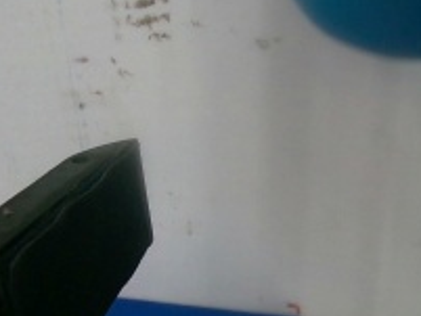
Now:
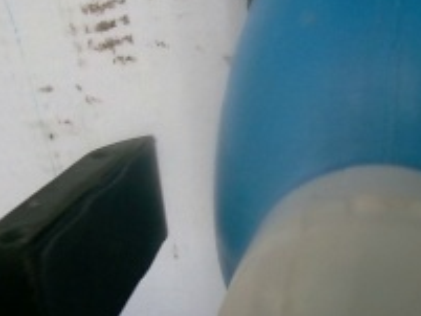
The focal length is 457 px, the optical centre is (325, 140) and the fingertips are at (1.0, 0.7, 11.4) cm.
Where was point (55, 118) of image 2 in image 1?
[87, 88]
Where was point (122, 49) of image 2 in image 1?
[159, 26]
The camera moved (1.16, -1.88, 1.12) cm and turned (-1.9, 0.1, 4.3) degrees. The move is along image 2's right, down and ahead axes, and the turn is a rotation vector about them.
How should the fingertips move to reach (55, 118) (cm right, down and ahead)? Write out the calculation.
Same point in image 1: (87, 88)
Lens distortion: small
With the camera's turn undone = (87, 88) rotated by (1.9, -0.1, -4.3) degrees = (81, 91)
Shift in y = 91 − 118 = -27 px
Pixels from centre = 91 − 140 = -49 px
Depth = (focal length × move down − pixels from centre × move ahead) / shift = (457 × (-1.88) − (-49) × 1.12) / (-27) = (-859.16 − (-54.88)) / (-27) = -804.28 / (-27) = 29.8 cm
Right of the camera ≈ -17.8 cm
Down from the camera ≈ -1.5 cm
From the fingertips = (right, down, depth) − fingertips = (-17.8, -1.5, 29.8) − (1.0, 0.7, 11.4) = (-18.8, -2.2, 18.4) cm
Would the fingertips close on that exact spot? no
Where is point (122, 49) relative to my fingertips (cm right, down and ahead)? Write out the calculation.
Same point in image 1: (159, 26)
Lens distortion: small
With the camera's turn undone = (159, 26) rotated by (1.9, -0.1, -4.3) degrees = (148, 23)
Shift in x = 148 − 122 = 26 px
Pixels from centre = 148 − 325 = -177 px
Depth = (focal length × move right − pixels from centre × move ahead) / shift = (457 × 1.16 − (-177) × 1.12) / 26 = (530.12 − (-198.24)) / 26 = 728.36 / 26 = 28.0 cm
Right of the camera = (x − centre x) × depth / focal length = (122 − 325) × 28.0 / 457 = -12.4 cm
Down from the camera = (y − centre y) × depth / focal length = (49 − 140) × 28.0 / 457 = -5.6 cm
From the fingertips = (right, down, depth) − fingertips = (-12.4, -5.6, 28.0) − (1.0, 0.7, 11.4) = (-13.4, -6.3, 16.6) cm
Would the fingertips close on that exact spot? no
